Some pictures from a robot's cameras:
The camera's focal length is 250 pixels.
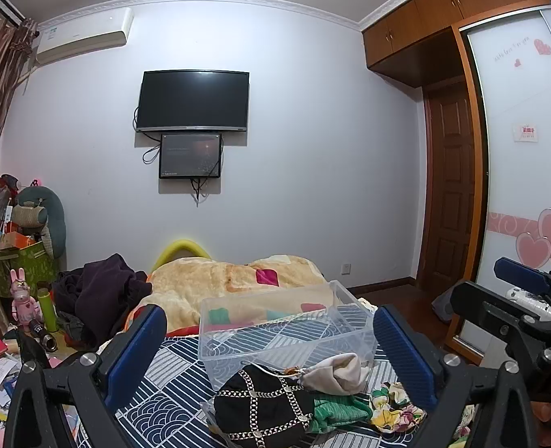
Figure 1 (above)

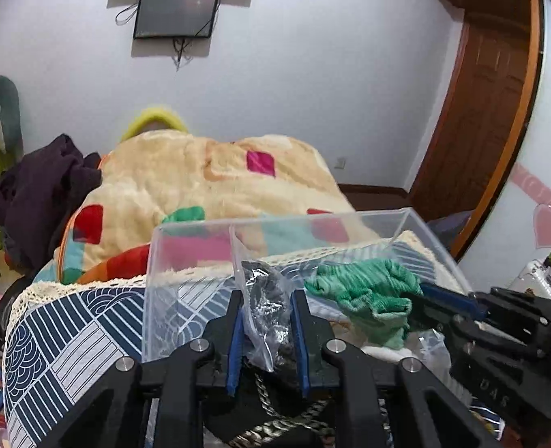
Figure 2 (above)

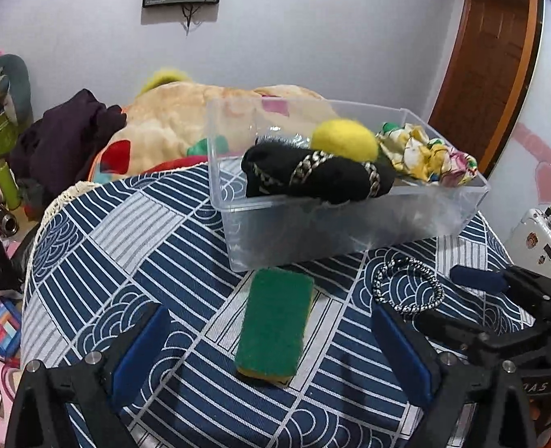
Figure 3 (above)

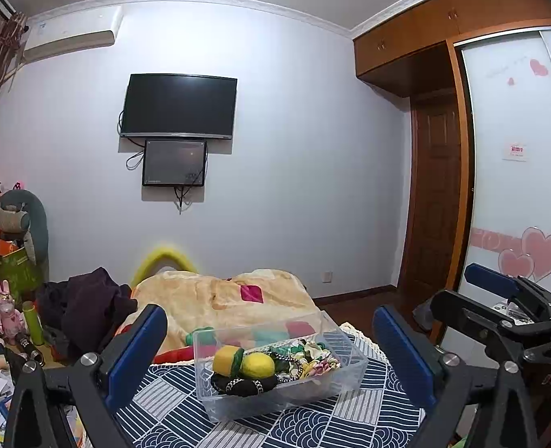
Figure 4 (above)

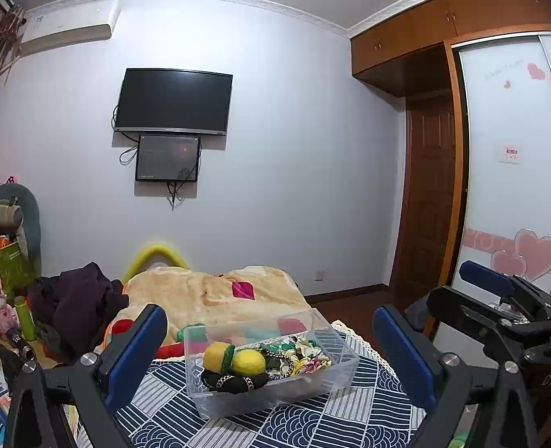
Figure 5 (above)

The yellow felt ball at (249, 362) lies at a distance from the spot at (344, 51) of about 242.8 centimeters.
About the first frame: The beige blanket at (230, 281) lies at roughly 85.3 centimeters from the camera.
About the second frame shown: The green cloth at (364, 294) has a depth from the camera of 13.9 centimeters.
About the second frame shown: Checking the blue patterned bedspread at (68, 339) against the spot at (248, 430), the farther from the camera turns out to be the blue patterned bedspread at (68, 339).
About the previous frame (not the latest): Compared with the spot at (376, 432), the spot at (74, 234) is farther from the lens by 101.5 centimeters.
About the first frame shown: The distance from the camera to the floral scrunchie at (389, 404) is 22.7 centimeters.
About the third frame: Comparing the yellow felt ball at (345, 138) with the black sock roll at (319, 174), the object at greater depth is the yellow felt ball.
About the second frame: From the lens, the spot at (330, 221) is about 22.1 centimeters away.
